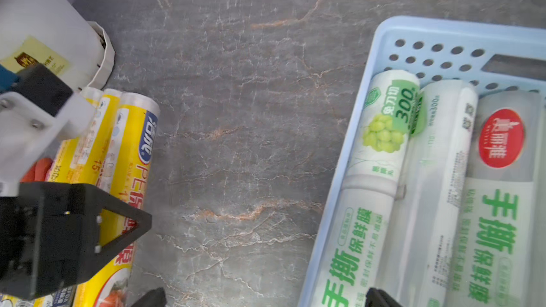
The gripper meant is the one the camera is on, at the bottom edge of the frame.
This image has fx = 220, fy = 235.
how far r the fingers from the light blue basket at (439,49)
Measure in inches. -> From the end effector fingertips to the light blue basket at (439,49) it is 9 inches.
